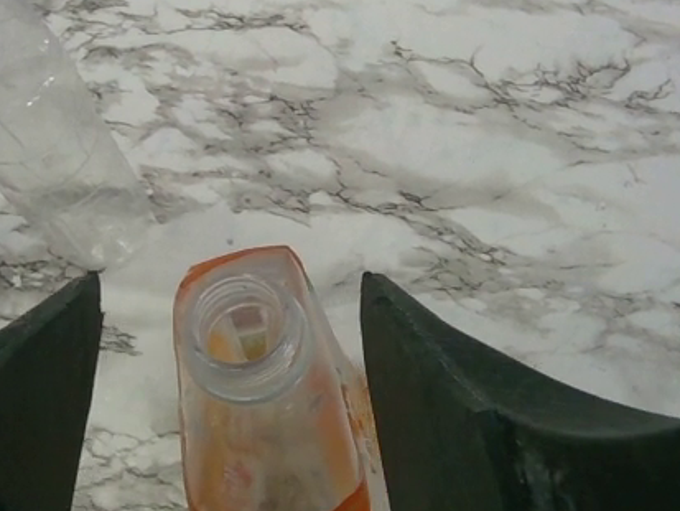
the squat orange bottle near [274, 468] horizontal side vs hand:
right
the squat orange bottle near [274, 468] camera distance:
171 millimeters
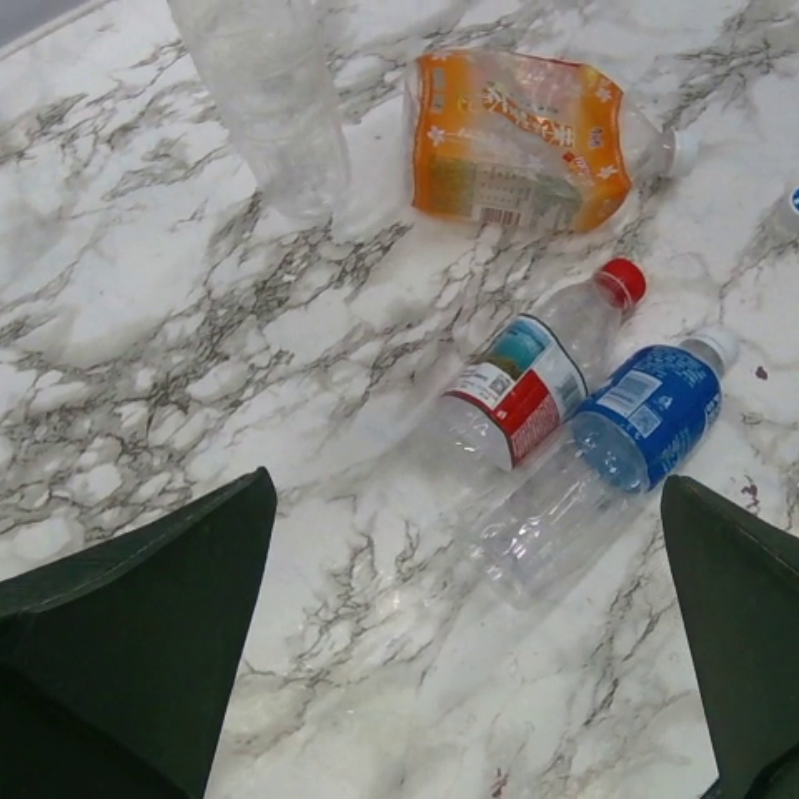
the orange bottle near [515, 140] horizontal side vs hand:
right
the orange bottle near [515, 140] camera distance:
407 millimeters
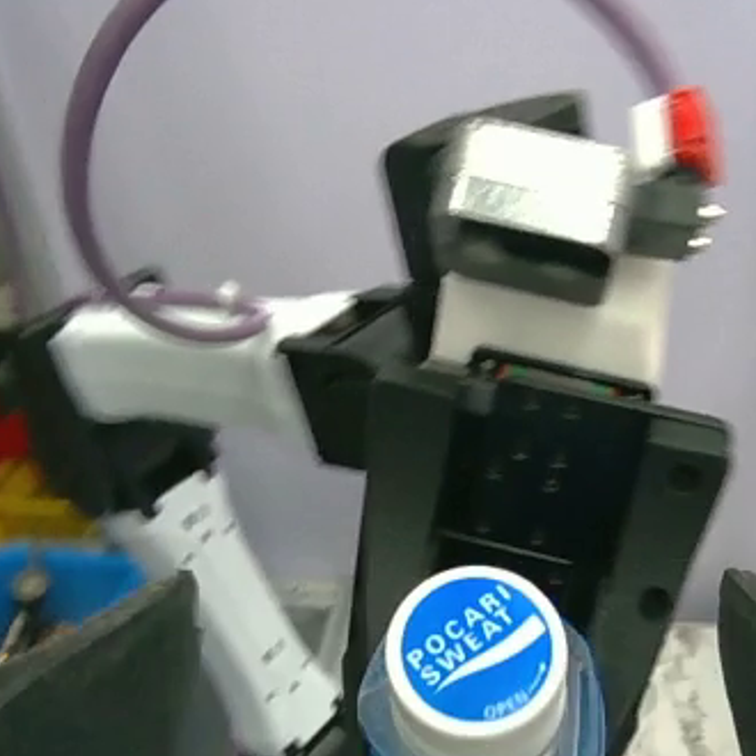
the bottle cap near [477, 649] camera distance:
141 millimeters
